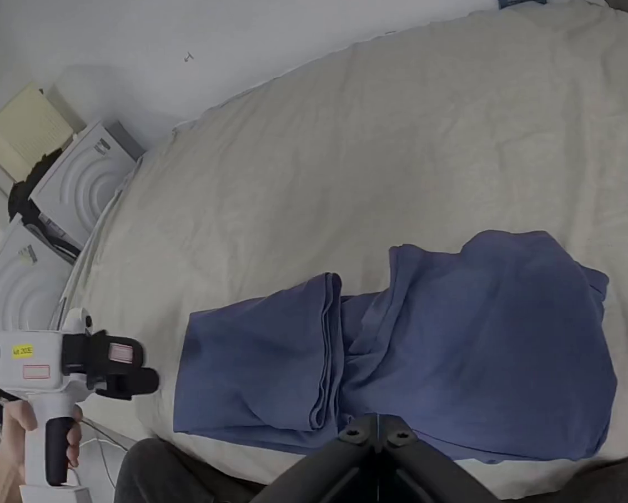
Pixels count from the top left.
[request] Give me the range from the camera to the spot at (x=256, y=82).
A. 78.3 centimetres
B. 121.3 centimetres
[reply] B
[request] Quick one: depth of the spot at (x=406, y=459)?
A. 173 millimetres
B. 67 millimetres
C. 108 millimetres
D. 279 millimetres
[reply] B
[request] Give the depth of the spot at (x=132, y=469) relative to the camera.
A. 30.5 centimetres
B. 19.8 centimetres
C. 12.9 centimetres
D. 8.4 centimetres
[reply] A
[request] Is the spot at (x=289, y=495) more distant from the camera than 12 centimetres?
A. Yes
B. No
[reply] B
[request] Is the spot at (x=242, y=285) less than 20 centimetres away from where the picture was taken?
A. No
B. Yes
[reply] A
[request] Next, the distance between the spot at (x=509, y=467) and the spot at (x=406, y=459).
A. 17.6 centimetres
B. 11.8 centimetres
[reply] A
